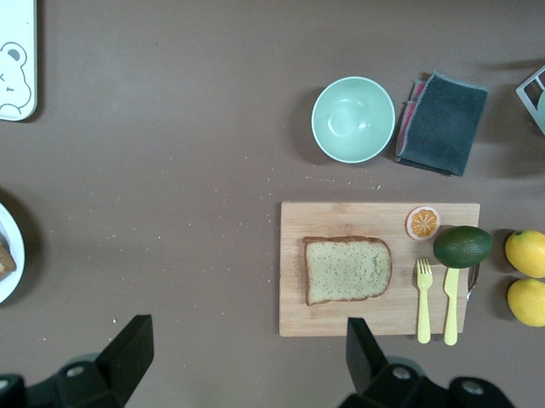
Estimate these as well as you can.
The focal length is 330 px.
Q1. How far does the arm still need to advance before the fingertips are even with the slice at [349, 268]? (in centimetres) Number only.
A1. 36.0

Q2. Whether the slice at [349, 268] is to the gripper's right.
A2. Yes.

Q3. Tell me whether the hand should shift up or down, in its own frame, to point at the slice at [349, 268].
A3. down

